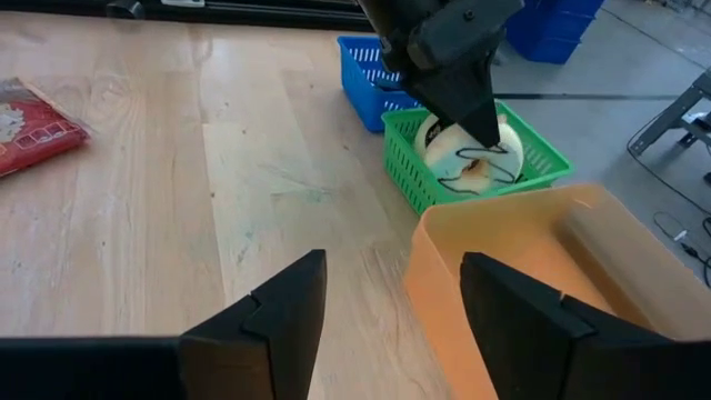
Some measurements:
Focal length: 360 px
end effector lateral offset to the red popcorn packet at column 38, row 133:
Left 0.25 m.
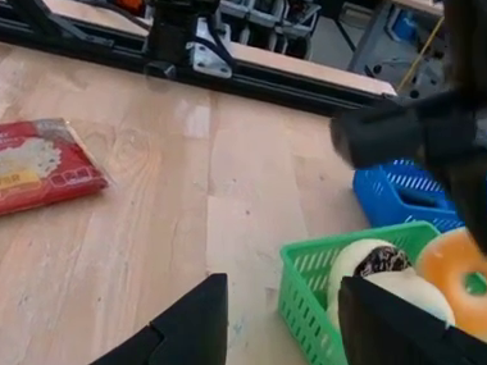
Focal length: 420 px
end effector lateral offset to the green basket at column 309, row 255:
Right 0.04 m.
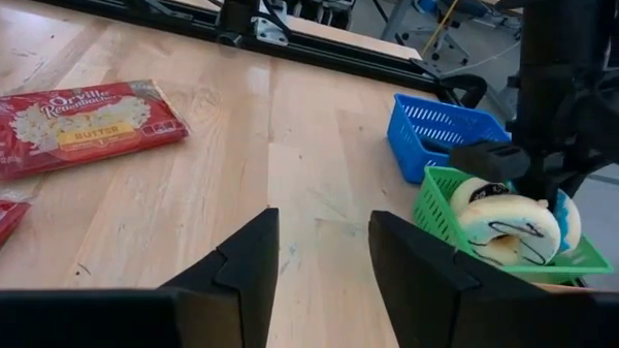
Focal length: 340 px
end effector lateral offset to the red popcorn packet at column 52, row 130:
Left 0.22 m.
